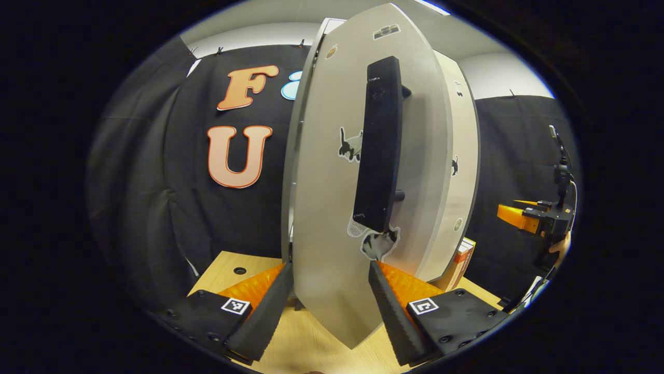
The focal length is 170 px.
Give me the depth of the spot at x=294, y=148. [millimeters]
306
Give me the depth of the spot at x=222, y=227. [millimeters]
694
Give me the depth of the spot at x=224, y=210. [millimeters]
680
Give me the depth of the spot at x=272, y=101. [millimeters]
623
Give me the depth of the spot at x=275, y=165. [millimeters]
682
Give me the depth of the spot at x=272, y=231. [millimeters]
747
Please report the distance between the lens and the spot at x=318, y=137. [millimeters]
256
